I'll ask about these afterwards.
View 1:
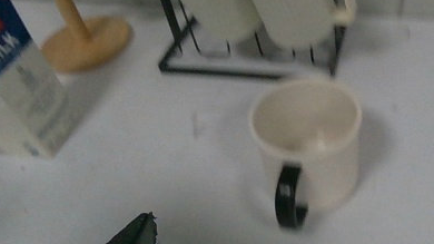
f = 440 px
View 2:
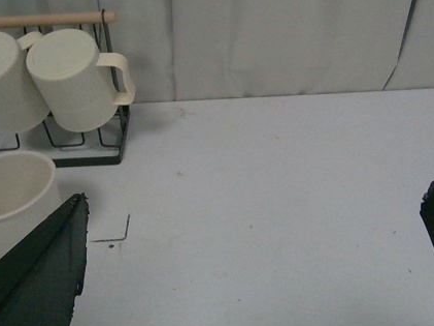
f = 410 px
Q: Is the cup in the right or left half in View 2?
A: left
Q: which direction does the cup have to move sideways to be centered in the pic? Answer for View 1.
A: left
